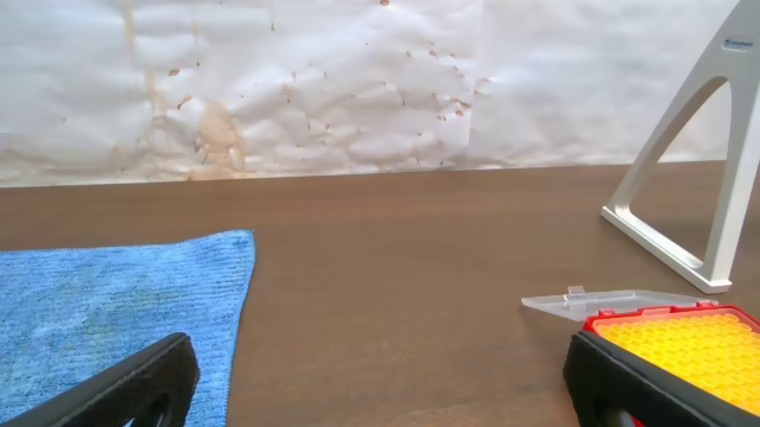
Query: State the lateral offset of the blue cloth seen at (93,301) with respect to the gripper tips. Use mm.
Result: 268 left
Query: Compute the distance along the gripper's forward axis from the finger tips to the blue cloth. Use mm.
Result: 189
